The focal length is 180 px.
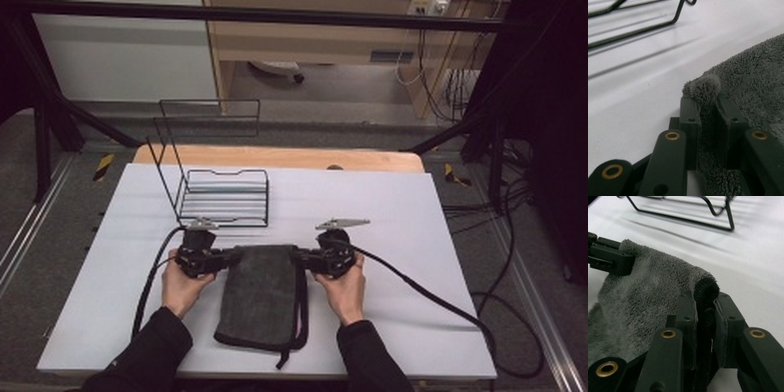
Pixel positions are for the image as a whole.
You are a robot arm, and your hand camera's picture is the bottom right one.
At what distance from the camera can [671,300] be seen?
0.124m

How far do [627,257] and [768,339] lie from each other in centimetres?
14.5

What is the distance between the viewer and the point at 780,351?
5.9cm

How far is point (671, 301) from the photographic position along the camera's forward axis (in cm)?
12.3

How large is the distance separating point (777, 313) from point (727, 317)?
0.273ft

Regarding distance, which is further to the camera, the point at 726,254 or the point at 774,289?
the point at 726,254

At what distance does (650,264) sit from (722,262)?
0.075m

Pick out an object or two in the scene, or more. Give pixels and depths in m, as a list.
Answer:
- towel [637, 302]: 0.160 m

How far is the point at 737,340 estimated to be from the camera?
7.5cm

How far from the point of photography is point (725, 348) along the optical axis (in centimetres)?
7.7

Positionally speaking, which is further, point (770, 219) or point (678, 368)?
point (770, 219)

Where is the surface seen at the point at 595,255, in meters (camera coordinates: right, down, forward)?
(-0.083, -0.035, 0.162)

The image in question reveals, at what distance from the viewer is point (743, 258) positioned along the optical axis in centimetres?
17.9

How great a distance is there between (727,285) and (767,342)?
11.0cm

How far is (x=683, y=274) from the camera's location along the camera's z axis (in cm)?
11.8

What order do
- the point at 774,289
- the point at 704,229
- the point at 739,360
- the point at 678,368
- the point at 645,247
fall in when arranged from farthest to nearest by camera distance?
the point at 704,229 → the point at 645,247 → the point at 774,289 → the point at 739,360 → the point at 678,368

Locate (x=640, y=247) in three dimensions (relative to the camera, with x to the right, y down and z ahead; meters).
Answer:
(-0.045, -0.046, 0.177)

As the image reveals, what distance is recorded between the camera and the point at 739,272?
0.172 metres
